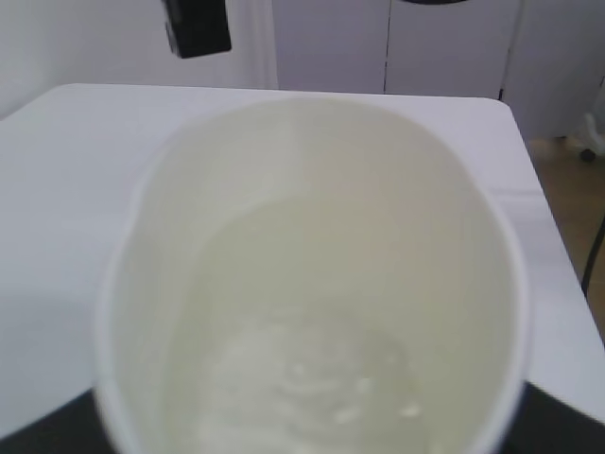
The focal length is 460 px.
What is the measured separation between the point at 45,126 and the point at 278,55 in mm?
1077

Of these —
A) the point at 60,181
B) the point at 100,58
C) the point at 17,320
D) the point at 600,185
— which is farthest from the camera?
the point at 600,185

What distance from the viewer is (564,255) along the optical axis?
340mm

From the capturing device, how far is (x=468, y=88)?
1.621 m

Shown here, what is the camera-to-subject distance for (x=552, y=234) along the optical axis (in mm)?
360

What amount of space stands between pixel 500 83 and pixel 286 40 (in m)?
0.756

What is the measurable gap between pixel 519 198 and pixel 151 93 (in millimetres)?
463

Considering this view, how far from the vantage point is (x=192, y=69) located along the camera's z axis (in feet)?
3.308

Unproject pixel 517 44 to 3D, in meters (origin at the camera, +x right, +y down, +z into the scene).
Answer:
(0.716, -0.555, 1.563)

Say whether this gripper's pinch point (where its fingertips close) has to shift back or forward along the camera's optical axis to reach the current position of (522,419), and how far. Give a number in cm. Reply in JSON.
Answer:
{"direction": "back", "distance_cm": 5.2}

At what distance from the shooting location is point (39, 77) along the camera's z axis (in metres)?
0.615

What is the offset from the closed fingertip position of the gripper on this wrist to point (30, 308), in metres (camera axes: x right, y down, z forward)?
(-0.184, 0.029, 0.192)

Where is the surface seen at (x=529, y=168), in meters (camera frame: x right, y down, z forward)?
(0.211, -0.040, 0.434)

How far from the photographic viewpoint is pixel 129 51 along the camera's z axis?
78.8 centimetres

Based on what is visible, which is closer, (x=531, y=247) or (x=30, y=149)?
(x=531, y=247)

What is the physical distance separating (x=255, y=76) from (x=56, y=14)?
0.792 meters

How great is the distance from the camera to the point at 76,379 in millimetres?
267

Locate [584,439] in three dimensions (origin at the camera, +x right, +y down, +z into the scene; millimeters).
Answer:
(38, 30, 62)

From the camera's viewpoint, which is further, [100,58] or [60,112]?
[100,58]

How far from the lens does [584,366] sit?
10.50 inches

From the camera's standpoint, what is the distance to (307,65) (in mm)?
1540

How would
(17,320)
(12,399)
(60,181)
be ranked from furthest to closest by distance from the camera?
(60,181) > (17,320) > (12,399)

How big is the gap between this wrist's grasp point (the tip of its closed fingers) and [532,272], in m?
0.261

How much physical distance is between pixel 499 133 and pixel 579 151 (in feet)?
5.728

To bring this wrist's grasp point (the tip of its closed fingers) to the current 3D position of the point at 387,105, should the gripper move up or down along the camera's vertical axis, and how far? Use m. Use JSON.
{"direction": "up", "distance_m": 0.163}

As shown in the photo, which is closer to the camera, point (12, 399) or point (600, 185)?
point (12, 399)

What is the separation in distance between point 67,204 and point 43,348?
0.528 feet
